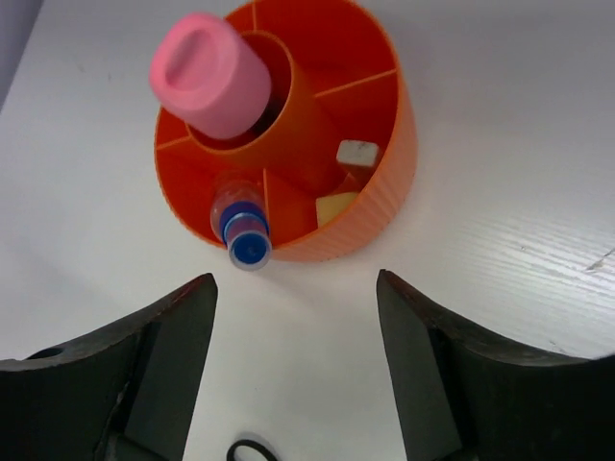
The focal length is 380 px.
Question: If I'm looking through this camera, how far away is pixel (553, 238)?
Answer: Roughly 0.22 m from the viewpoint.

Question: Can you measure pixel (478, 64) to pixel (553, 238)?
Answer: 0.13 m

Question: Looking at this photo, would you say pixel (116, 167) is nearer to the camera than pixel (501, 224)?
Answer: No.

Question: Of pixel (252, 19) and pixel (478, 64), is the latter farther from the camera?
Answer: Yes.

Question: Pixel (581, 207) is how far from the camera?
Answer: Close to 0.22 m.

